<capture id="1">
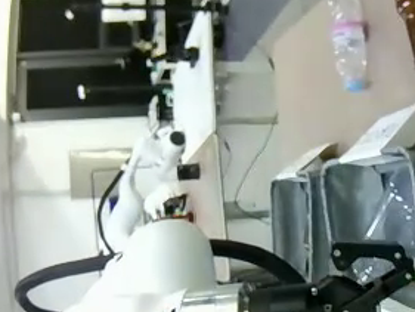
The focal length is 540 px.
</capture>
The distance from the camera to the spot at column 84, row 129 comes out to 20.7 feet.
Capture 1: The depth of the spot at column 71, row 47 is 21.2 feet.
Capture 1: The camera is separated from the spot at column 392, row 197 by 2.7 feet.
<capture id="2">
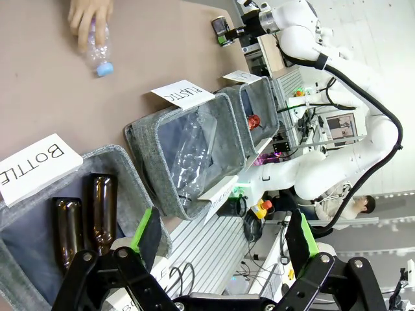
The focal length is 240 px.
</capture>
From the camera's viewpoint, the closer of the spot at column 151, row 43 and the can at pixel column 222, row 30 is the spot at column 151, row 43.
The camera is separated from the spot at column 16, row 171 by 0.8 feet.
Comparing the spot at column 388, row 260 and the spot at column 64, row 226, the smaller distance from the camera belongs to the spot at column 64, row 226.
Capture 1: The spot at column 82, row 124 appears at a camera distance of 20.7 feet.
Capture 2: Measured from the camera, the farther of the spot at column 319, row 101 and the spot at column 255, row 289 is the spot at column 319, row 101.
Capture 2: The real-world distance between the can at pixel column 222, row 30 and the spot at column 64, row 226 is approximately 2.6 feet.
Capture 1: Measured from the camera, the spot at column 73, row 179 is 20.2 feet away.
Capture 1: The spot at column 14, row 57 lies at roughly 20.4 feet from the camera.
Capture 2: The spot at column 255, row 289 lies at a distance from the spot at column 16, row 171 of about 3.2 feet.
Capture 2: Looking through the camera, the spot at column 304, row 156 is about 2.9 feet away.
